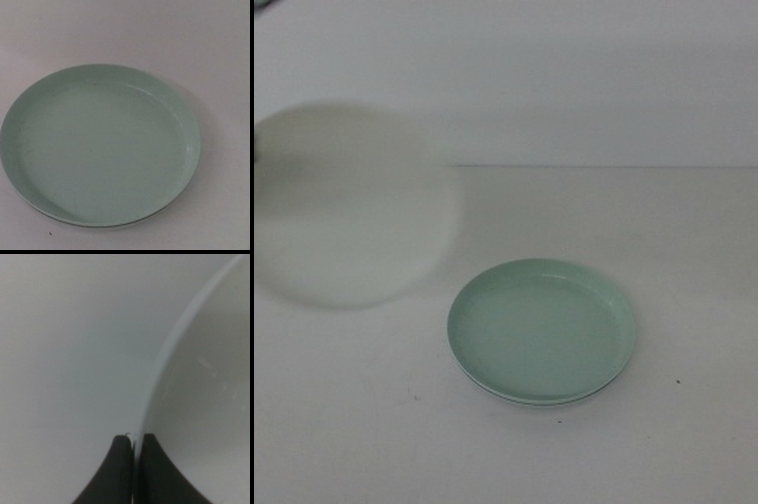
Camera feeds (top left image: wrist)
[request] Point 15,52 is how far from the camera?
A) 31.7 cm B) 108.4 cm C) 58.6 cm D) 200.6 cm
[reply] C
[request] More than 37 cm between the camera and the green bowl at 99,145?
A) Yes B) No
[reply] A
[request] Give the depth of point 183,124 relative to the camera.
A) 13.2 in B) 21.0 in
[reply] B
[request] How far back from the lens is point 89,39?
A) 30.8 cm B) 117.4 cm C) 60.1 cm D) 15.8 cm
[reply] C
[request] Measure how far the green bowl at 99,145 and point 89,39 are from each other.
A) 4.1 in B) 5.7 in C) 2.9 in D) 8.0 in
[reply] B
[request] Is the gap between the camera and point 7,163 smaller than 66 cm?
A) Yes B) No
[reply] A
